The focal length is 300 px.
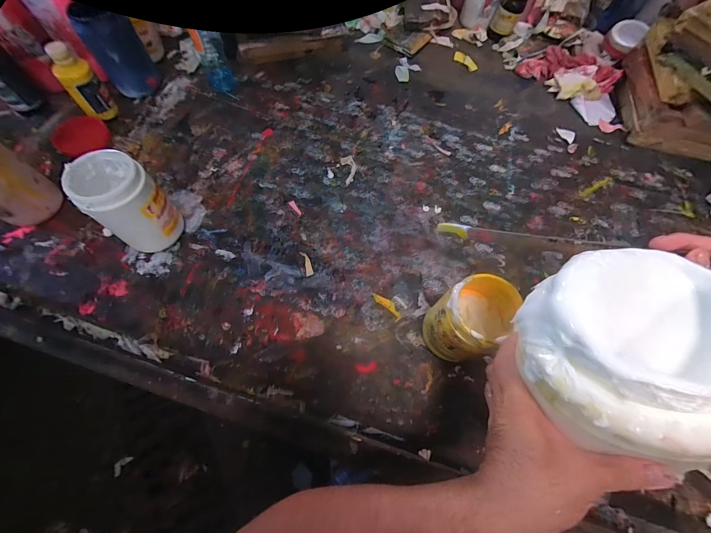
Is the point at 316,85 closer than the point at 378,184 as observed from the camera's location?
No

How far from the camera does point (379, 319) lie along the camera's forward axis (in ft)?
1.63

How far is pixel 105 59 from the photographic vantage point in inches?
23.81

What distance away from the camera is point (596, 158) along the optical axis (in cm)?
68.3

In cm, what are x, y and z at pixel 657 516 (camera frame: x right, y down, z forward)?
(42.3, 35.0, 42.1)

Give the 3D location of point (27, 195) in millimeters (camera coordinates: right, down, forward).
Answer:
(-546, -118, 501)

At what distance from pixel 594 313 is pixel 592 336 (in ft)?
0.06

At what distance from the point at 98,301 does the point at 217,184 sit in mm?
286

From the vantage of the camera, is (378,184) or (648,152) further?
(648,152)

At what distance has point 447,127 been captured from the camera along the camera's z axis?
27.36 inches

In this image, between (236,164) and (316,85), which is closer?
(236,164)

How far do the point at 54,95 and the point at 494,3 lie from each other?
3.629 ft

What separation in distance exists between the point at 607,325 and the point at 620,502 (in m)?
0.40

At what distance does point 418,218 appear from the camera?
58.3 centimetres

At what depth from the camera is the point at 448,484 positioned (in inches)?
10.49

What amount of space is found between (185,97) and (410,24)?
0.61 meters

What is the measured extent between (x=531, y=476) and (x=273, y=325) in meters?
0.38

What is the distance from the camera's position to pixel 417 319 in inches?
19.68

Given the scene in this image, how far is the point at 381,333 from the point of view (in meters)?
0.49

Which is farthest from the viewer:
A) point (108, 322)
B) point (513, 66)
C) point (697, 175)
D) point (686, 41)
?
point (513, 66)

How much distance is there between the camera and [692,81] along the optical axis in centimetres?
60.0

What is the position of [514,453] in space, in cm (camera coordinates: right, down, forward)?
(13.2, 15.6, 25.0)

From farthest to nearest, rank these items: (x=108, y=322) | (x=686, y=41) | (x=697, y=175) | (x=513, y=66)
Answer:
(x=513, y=66)
(x=697, y=175)
(x=686, y=41)
(x=108, y=322)
